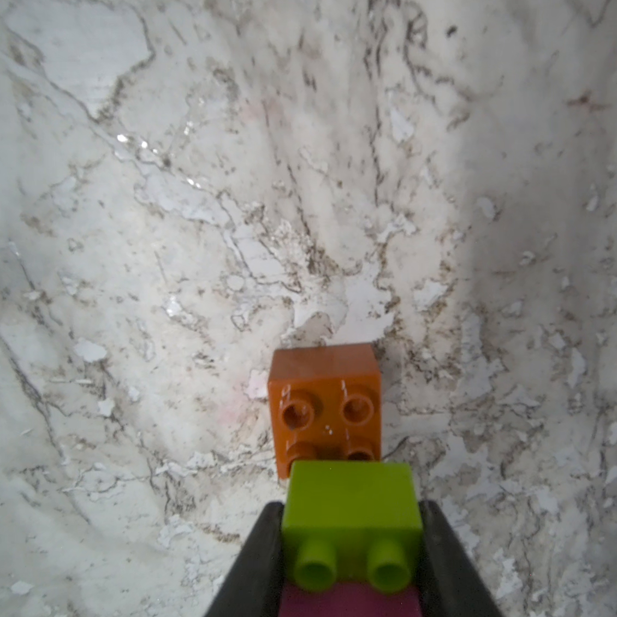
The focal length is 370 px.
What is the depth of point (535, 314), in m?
0.12
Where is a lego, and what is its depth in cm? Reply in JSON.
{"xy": [322, 386], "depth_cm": 10.2}
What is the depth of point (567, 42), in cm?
9.6
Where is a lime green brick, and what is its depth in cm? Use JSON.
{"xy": [351, 525], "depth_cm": 8.1}
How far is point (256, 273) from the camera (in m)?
0.11
